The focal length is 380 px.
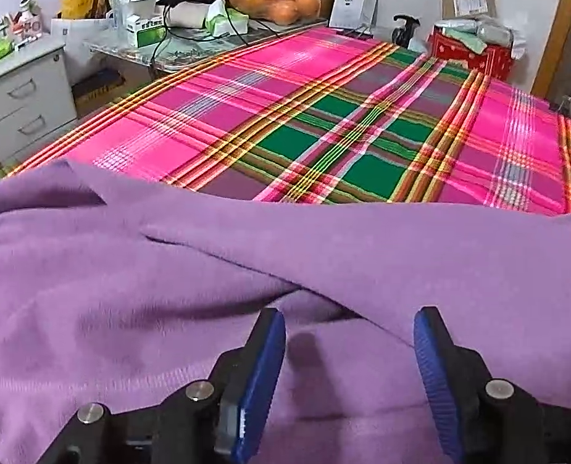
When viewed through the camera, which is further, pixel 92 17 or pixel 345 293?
pixel 92 17

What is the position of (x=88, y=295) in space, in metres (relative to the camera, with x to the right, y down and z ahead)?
(-0.098, 0.031, 0.167)

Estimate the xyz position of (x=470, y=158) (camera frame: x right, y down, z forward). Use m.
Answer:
(0.151, -0.061, 0.282)

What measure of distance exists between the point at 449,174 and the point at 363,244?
12.8 centimetres

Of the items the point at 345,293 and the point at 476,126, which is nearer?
the point at 345,293

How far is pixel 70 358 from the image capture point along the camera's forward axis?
0.147 meters

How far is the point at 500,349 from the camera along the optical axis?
132 millimetres

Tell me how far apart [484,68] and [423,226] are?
122.7 cm

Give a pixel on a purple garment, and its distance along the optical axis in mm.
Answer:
(168, 310), 166 mm

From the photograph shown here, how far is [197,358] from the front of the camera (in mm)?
153

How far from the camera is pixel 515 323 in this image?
139 mm

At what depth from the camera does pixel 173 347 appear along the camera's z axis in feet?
0.517

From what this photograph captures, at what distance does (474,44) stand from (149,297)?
131.3 cm

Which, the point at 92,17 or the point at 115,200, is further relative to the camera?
the point at 92,17

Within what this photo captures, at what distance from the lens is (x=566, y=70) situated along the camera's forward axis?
1239mm

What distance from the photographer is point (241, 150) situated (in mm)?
286

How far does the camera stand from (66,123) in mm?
1201

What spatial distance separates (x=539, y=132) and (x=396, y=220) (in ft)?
0.882
